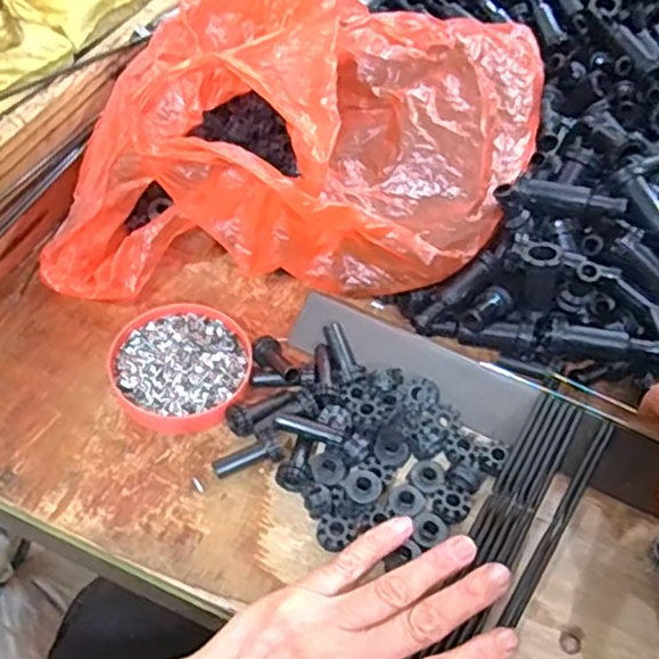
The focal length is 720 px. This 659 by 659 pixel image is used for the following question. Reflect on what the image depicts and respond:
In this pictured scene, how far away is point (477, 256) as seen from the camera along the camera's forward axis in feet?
1.50

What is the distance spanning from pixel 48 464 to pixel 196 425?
0.08 metres

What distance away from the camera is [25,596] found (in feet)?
1.79

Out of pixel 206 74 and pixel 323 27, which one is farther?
pixel 206 74

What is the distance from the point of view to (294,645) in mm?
317

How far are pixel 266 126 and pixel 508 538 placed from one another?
310mm

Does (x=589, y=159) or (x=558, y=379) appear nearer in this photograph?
(x=558, y=379)

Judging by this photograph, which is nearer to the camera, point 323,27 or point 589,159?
point 323,27

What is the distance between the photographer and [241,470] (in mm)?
391

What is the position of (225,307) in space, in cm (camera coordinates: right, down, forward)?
(-6.7, -1.4, 46.7)

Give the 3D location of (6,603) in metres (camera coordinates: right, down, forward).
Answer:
(-0.247, 0.210, 0.536)

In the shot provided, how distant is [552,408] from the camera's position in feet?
1.33

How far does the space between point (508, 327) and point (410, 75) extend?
0.17 meters

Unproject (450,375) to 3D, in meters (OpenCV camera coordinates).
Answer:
(0.070, 0.027, 0.423)

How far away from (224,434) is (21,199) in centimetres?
19.5

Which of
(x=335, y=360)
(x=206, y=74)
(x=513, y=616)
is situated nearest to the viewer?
(x=513, y=616)

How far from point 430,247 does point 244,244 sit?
111mm

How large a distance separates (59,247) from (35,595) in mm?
292

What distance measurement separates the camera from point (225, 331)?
0.44 m

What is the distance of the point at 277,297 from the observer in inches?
18.65

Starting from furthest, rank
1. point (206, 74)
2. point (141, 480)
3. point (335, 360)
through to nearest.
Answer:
point (206, 74)
point (335, 360)
point (141, 480)

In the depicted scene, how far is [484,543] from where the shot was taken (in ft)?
1.20

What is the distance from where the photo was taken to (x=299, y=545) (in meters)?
0.37
